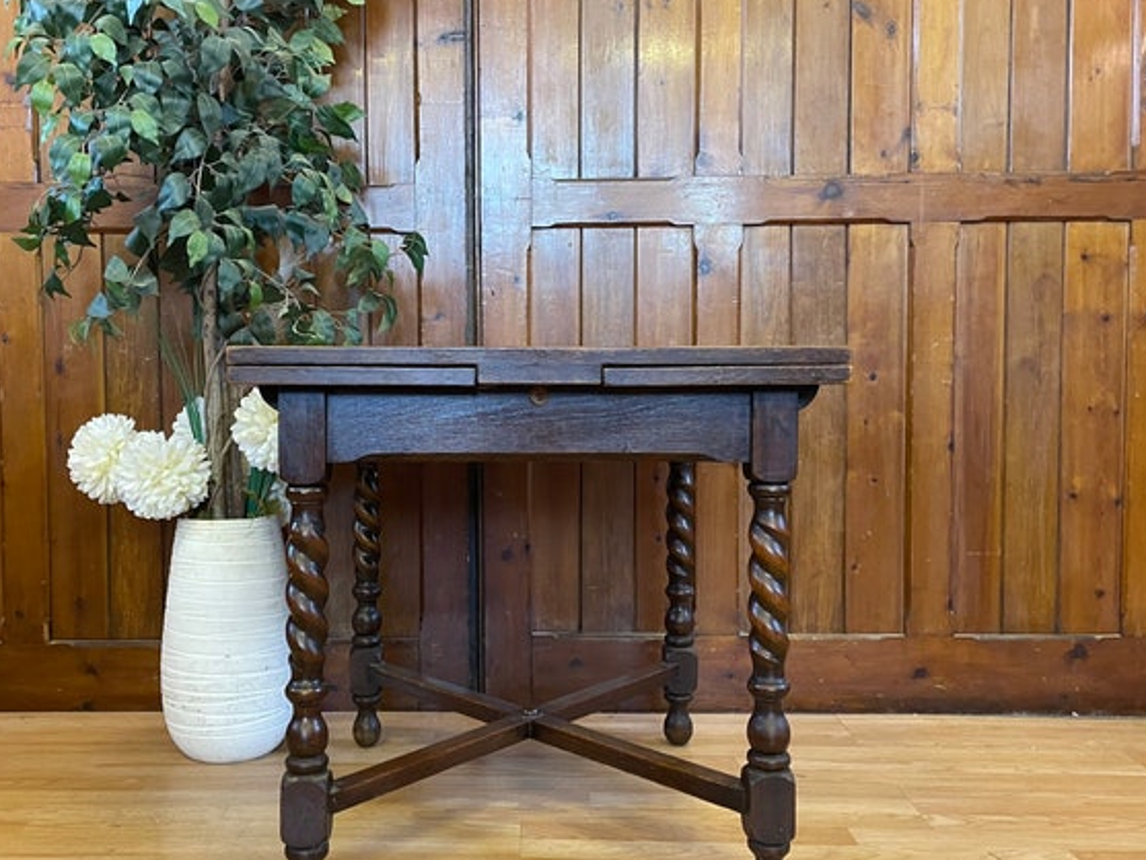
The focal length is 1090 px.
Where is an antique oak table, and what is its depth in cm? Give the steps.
Pixel: (538, 426)
Opposite edges: (291, 562), (784, 544)
Span in pixels = √((784 − 291)² + (562 − 544)²) = 493 px
Real span ≈ 65.9 cm
Distance from the camera = focal length × real span ÷ span in pixels = 1090 × 65.9 ÷ 493 = 145.7 cm
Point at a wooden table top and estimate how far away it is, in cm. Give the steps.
Pixel: (538, 365)
Opposite edges: (229, 365), (846, 365)
Span in pixels = 846 − 229 = 617 px
Real span ≈ 80.7 cm
Distance from the camera = focal length × real span ÷ span in pixels = 1090 × 80.7 ÷ 617 = 142.6 cm
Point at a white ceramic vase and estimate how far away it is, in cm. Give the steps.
Pixel: (225, 640)
Opposite edges: (223, 762), (227, 519)
Span in pixels = √((227 − 223)² + (762 − 519)²) = 243 px
Real span ≈ 42.5 cm
Distance from the camera = focal length × real span ÷ span in pixels = 1090 × 42.5 ÷ 243 = 190.6 cm
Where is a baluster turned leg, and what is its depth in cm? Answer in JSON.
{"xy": [307, 706], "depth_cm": 144.2}
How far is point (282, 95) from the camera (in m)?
1.83
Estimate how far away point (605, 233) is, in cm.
217.2
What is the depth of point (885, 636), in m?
2.19
